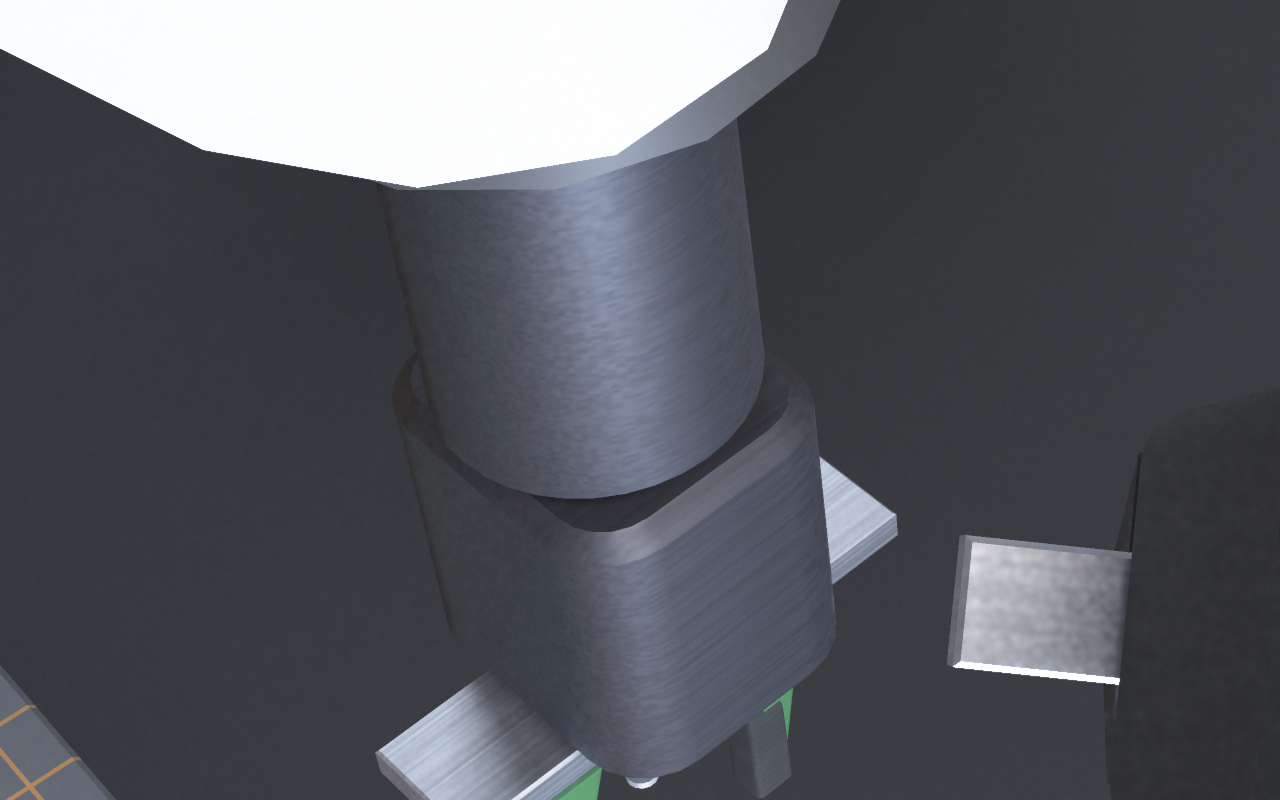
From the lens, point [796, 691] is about 1.89 m away.
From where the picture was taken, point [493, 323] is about 0.39 m away.
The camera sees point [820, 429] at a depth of 2.02 m.
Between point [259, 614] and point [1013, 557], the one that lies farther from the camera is point [259, 614].
